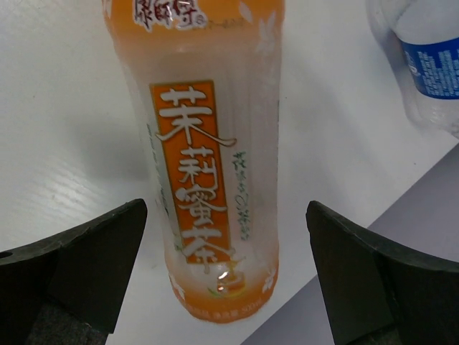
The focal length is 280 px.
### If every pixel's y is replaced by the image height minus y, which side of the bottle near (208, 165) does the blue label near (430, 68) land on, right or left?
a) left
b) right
b

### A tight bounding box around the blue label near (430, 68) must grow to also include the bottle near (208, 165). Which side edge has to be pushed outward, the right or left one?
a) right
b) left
b

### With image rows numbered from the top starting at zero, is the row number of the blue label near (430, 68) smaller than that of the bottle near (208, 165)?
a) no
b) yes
b

